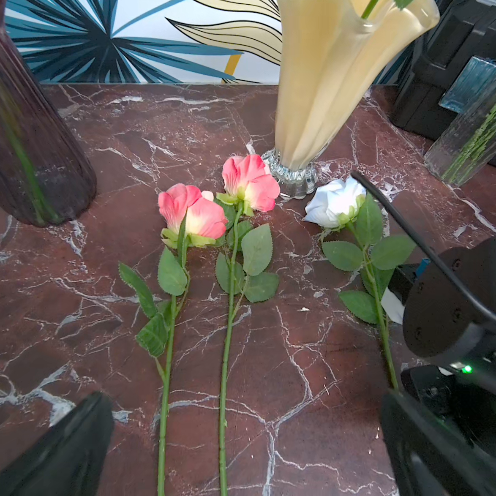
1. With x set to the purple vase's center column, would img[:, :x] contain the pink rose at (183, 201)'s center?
No
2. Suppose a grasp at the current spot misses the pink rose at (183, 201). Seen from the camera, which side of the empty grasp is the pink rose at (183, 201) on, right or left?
Left
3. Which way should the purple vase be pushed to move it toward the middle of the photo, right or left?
Right
